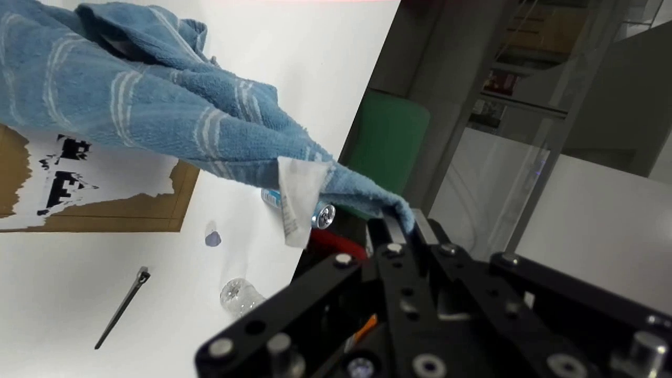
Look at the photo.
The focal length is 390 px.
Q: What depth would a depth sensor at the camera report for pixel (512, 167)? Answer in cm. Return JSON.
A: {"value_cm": 231}
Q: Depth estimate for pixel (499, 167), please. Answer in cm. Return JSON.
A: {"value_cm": 234}
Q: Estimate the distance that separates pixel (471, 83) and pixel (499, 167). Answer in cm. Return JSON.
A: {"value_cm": 57}
